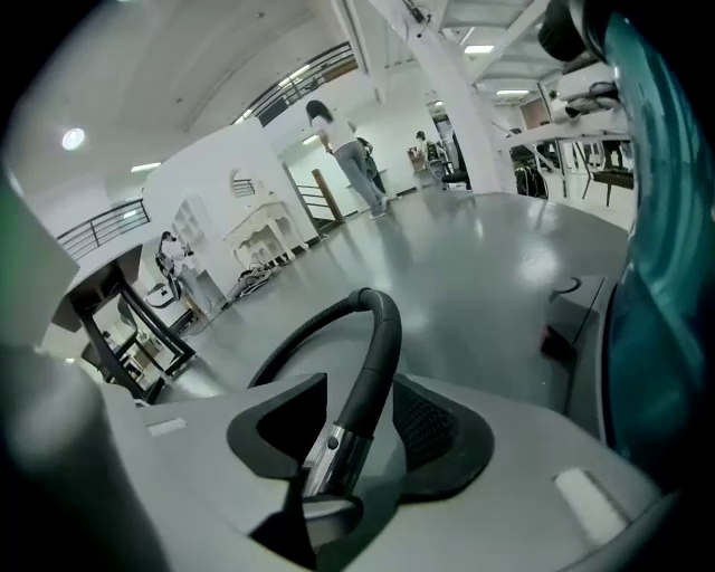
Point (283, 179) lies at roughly 1.91 m from the camera.
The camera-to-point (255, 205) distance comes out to 2.03 m.
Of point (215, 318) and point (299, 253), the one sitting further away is point (299, 253).
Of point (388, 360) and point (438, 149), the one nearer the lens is point (388, 360).
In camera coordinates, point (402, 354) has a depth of 0.28 m.
